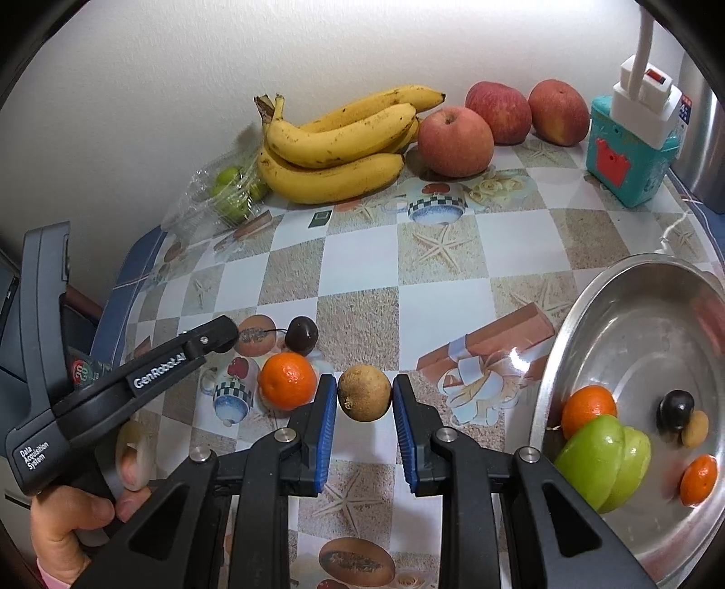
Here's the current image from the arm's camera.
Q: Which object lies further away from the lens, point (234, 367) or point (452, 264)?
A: It's point (234, 367).
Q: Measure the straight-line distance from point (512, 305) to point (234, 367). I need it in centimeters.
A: Around 23.3 cm, point to point.
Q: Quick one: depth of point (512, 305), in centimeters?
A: 16.7 cm.
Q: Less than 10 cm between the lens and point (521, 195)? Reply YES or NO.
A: NO
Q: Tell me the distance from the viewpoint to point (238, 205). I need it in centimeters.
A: Maybe 30.2 cm.
